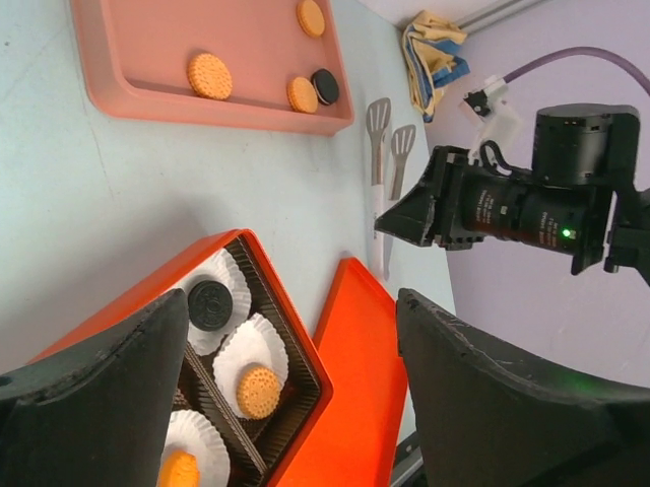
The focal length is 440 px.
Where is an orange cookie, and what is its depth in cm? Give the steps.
Location: (211, 81)
Edge pixels: (196, 57), (223, 98)
Size in the image = sqrt((223 - 196)^2 + (98 - 57)^2) = 49 px
True size ≈ 4.4 cm
Distance from the camera = focal length * true size / size in the image = 440 * 4.4 / 49 = 39.5 cm
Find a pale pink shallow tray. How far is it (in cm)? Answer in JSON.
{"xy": [142, 36], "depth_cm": 38.5}
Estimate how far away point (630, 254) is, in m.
0.316
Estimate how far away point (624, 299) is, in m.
0.707
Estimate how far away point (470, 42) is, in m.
0.852
